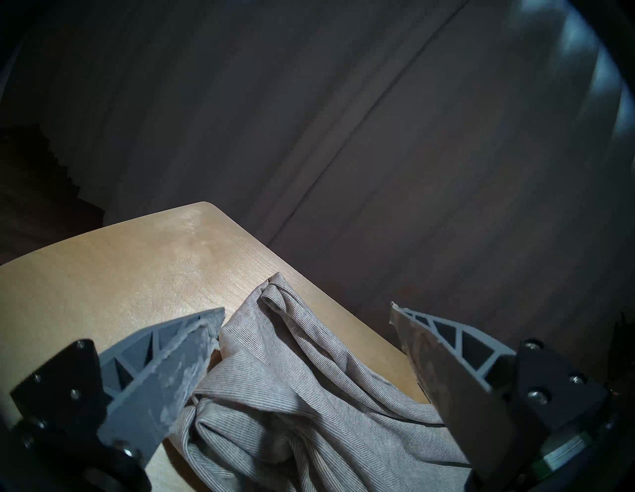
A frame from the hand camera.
The spot at (99, 272) has a depth from the camera of 0.19 m.
Of the spot at (222, 234) and the spot at (404, 359), the lower depth value goes to the spot at (222, 234).
The picture puts the spot at (313, 57) at a depth of 0.78 m.
The spot at (346, 261) sits 0.97 m from the camera.
In this image, the depth of the spot at (474, 125) is roughly 0.75 m.
From where the picture was taken, the spot at (413, 133) is about 0.80 m away.
